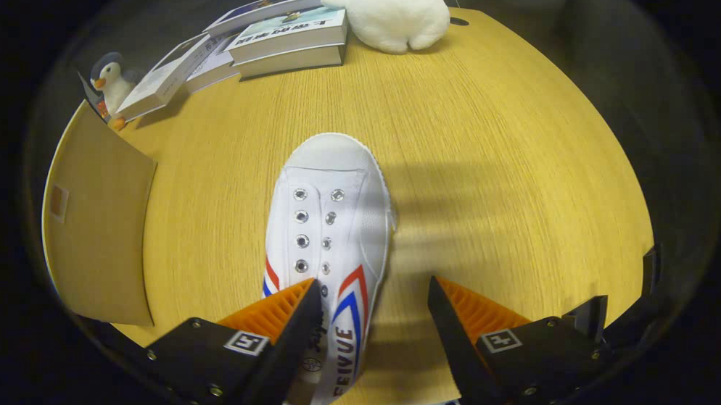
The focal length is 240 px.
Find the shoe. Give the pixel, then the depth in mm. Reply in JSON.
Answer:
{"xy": [331, 226], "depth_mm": 150}

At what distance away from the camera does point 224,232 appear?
210 mm

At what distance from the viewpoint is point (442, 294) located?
0.403 feet

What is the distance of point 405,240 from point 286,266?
0.095 meters

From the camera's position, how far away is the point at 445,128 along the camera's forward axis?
217 millimetres

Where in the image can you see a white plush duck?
(398, 8)

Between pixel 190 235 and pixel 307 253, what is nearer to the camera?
pixel 307 253

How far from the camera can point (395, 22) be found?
0.222m

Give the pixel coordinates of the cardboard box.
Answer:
[96, 226]

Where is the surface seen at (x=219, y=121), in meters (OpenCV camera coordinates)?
(-0.195, -0.123, 0.266)

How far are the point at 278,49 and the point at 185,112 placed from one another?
203 millimetres

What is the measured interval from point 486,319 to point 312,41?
35.3cm

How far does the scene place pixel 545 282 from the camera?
15.5 cm

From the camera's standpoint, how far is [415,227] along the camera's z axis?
0.621 feet

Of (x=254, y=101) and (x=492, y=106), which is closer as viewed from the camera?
(x=492, y=106)

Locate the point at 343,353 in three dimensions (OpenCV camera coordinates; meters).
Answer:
(-0.012, 0.106, 0.118)

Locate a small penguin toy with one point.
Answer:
(111, 84)

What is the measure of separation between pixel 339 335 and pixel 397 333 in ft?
0.213

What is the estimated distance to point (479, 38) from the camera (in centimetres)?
28.0

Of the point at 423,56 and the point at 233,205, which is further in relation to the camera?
the point at 423,56

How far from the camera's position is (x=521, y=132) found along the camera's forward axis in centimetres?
20.5
